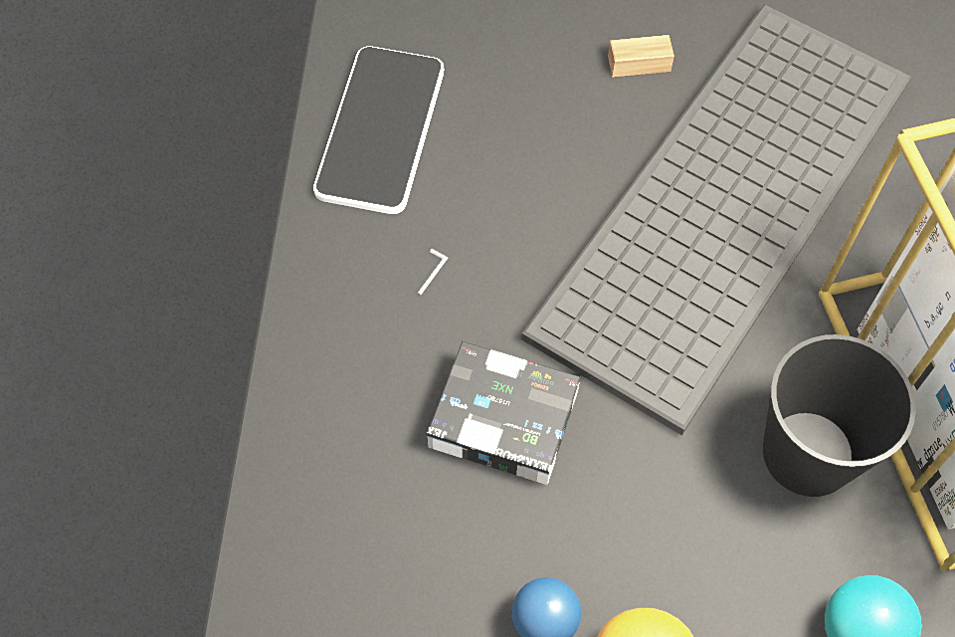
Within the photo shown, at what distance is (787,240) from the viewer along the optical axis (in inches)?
36.44

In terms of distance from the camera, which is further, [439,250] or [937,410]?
[439,250]

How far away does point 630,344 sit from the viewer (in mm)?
886

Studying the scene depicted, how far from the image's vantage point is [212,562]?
60.82 inches

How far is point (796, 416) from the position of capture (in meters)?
0.876

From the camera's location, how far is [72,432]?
63.84 inches

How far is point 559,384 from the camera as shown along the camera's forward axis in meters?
0.860

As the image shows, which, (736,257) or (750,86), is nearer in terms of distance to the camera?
(736,257)

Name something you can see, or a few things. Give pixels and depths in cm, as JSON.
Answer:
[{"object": "keyboard", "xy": [716, 218], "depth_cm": 93.4}, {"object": "box", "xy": [503, 412], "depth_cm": 85.1}]

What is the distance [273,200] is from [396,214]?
0.864m

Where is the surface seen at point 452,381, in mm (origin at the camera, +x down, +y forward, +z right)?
(42, 861, -17)

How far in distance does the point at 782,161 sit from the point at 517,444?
30.8 cm

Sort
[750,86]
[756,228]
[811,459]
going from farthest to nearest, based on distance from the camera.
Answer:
[750,86] → [756,228] → [811,459]

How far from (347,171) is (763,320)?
32.4 centimetres

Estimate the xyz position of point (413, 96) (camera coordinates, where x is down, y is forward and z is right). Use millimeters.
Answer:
(-172, 993, -50)

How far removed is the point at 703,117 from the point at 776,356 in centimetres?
19.7

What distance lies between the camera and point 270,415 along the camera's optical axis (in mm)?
878

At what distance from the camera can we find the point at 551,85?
1009mm
